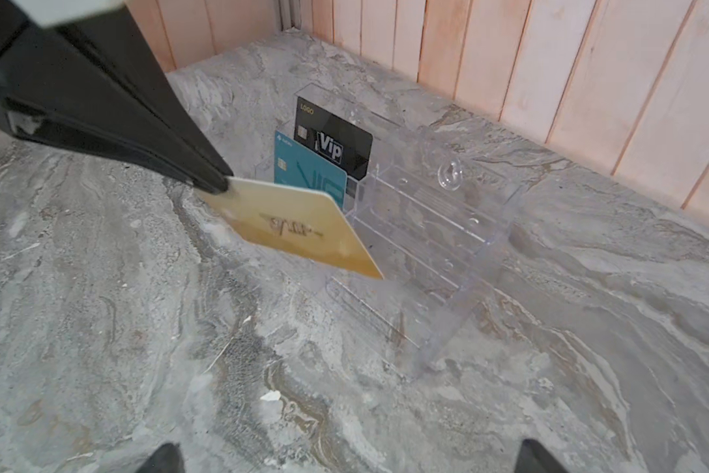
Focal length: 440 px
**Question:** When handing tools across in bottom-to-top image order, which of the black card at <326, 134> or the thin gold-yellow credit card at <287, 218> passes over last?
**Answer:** the black card

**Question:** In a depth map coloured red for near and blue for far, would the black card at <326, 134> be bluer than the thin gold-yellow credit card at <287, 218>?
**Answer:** yes

